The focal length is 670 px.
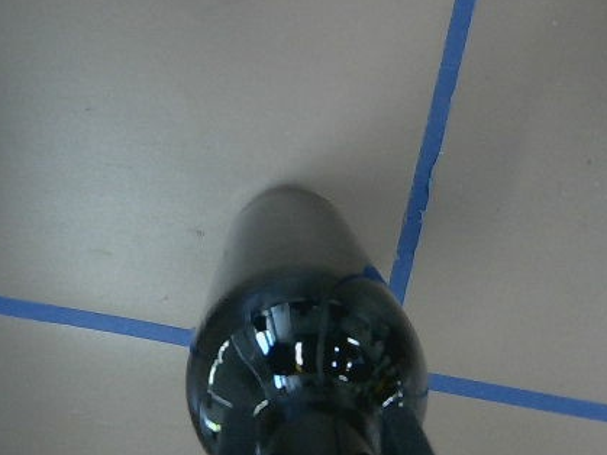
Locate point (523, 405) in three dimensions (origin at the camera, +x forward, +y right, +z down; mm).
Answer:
(374, 119, 96)

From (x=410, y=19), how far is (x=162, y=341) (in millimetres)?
211

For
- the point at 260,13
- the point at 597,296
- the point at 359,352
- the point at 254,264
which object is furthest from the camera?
the point at 597,296

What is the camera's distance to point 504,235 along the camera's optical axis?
35.1 cm

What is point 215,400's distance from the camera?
187mm

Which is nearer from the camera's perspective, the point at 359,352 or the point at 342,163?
the point at 359,352

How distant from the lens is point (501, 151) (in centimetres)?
34.1

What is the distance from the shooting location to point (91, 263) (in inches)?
13.88

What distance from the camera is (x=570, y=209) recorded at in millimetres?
349

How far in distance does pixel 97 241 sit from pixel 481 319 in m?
0.21

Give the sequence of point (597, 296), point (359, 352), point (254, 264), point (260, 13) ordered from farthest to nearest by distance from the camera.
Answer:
point (597, 296)
point (260, 13)
point (254, 264)
point (359, 352)

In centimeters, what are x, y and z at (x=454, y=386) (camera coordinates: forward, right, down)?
(37.1, 8.1, 8.6)

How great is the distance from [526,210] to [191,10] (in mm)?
197

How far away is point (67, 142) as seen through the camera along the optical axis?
13.29 inches

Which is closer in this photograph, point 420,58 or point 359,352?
point 359,352

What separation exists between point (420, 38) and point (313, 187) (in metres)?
0.09

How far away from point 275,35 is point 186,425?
0.711 feet

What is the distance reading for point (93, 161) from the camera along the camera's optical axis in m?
0.34

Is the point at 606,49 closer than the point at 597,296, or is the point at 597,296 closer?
the point at 606,49

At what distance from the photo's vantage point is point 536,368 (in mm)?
369

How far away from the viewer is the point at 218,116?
33.5 centimetres

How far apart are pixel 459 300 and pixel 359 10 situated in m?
0.16

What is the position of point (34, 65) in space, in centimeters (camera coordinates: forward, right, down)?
(32.8, -13.6, -8.1)
